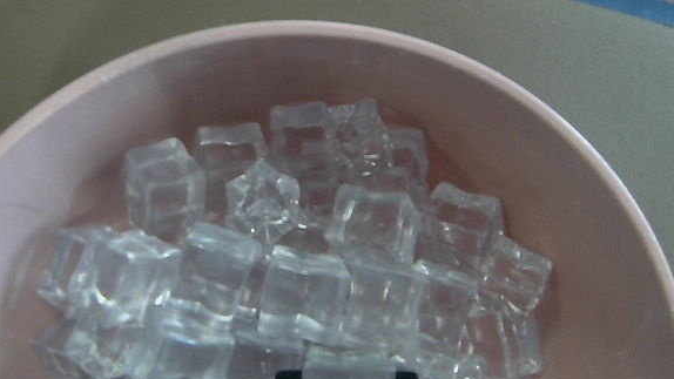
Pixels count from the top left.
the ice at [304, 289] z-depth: 7 inches
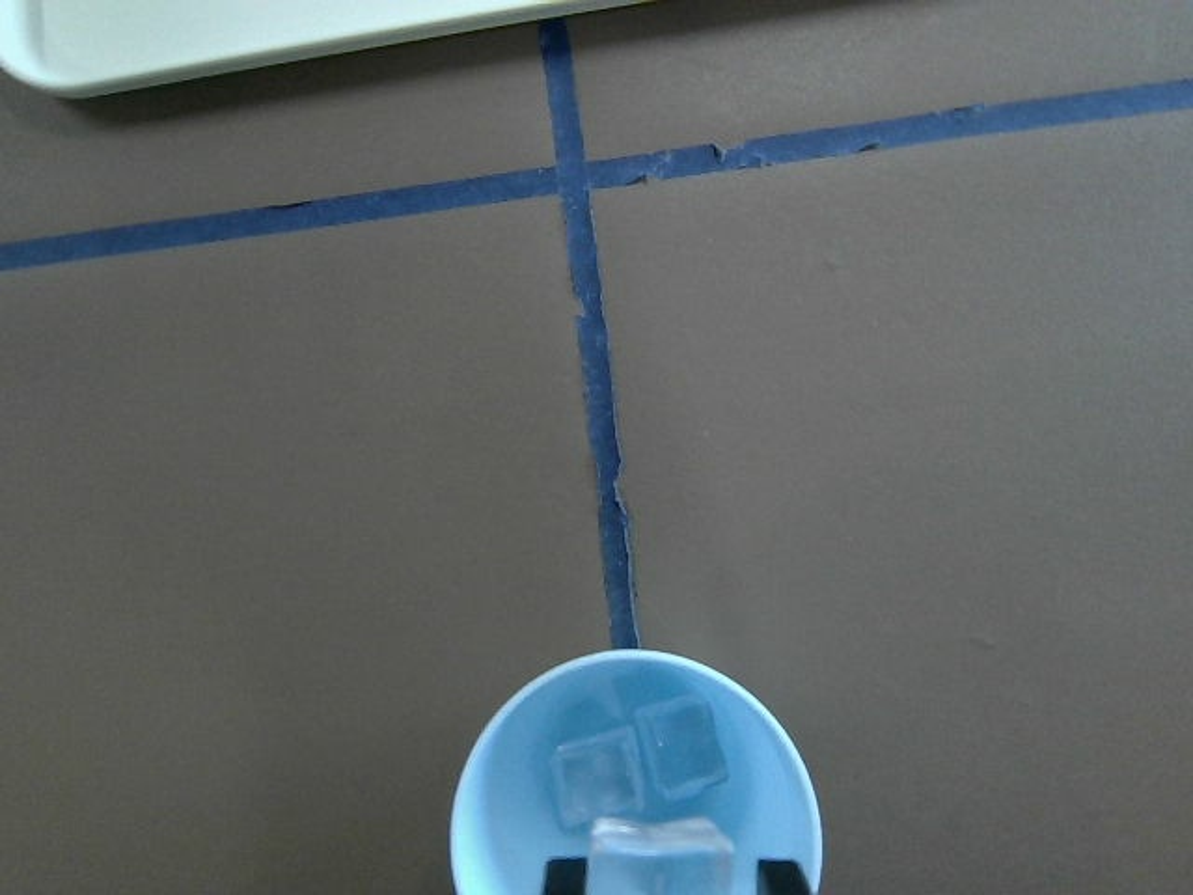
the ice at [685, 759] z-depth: 10 inches
